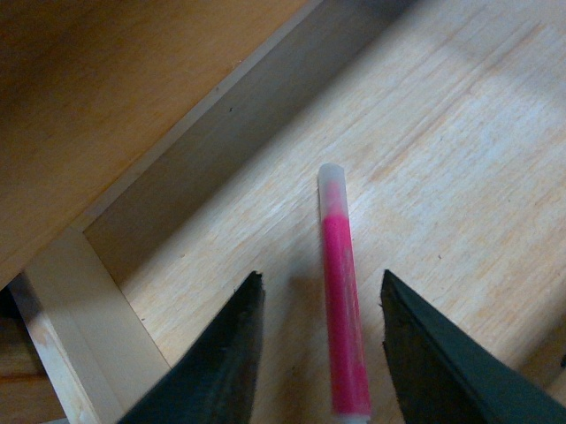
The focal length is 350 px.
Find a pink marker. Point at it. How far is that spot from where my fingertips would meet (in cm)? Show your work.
Where the fingertips would meet: pixel (313, 291), depth ≈ 10.2 cm
Pink marker: pixel (342, 335), depth ≈ 16.0 cm
Forward = object depth − fingertip depth = 16.0 − 10.2 = 5.8 cm
Right of the fingertips ≈ 1.9 cm
Down from the fingertips ≈ 3.2 cm
Distance = √(forward² + right² + down²) = √(5.8² + 1.9² + 3.2²) = 6.9 cm
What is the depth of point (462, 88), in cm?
21.6
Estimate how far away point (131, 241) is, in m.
0.229
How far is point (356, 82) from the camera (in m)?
0.237
